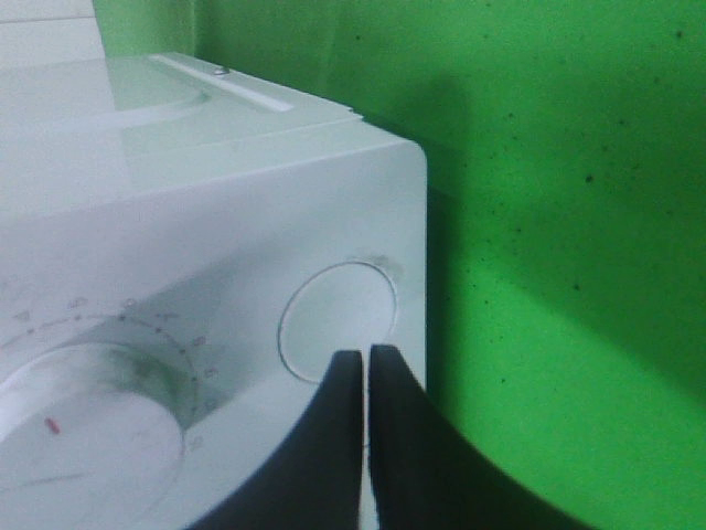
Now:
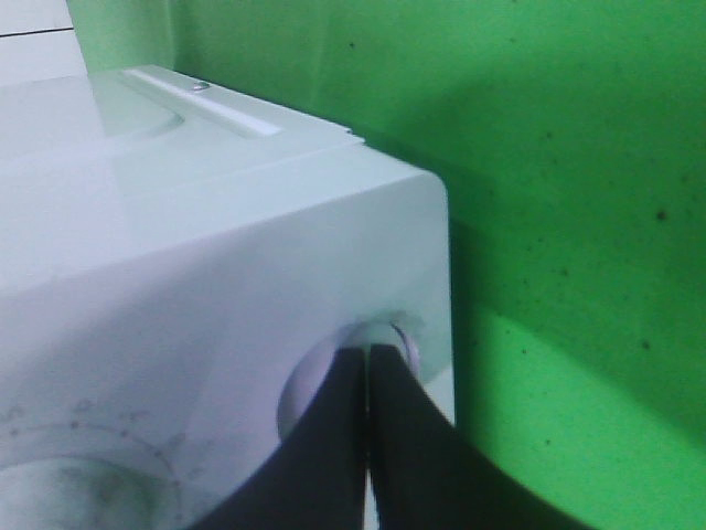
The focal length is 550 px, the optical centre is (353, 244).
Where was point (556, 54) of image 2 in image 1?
[517, 49]
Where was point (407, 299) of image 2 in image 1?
[389, 247]
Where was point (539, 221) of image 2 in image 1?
[502, 188]
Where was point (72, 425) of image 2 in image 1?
[120, 319]
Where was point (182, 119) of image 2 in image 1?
[208, 97]
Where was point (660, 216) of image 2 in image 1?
[587, 180]
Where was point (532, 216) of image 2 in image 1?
[496, 184]
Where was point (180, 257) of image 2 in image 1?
[209, 191]
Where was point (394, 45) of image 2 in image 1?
[392, 39]
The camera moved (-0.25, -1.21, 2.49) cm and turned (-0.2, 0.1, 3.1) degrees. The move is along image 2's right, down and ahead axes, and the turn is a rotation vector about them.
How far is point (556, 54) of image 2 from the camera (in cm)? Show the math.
In image 1: (517, 49)
Lens distortion: small
With the camera's turn undone = (517, 49) rotated by (0.2, -0.1, -3.1) degrees = (505, 38)
Parallax in x = 505 − 556 = -51 px
Pixels from centre = 505 − 353 = 152 px
Depth = (focal length × move right − pixels from centre × move ahead) ÷ parallax = (550 × (-0.25) − 152 × 2.49) ÷ (-51) = (-137.5 − 378.48) ÷ (-51) = -515.98 ÷ (-51) = 10.1 cm
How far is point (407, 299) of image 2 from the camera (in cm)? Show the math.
In image 1: (389, 247)
Lens distortion: small
With the camera's turn undone = (389, 247) rotated by (0.2, -0.1, -3.1) degrees = (388, 243)
Parallax in y = 243 − 299 = -56 px
Pixels from centre = 243 − 244 = -1 px
Depth = (focal length × move down − pixels from centre × move ahead) ÷ parallax = (550 × (-1.21) − (-1) × 2.49) ÷ (-56) = (-665.5 − (-2.49)) ÷ (-56) = -663.01 ÷ (-56) = 11.8 cm
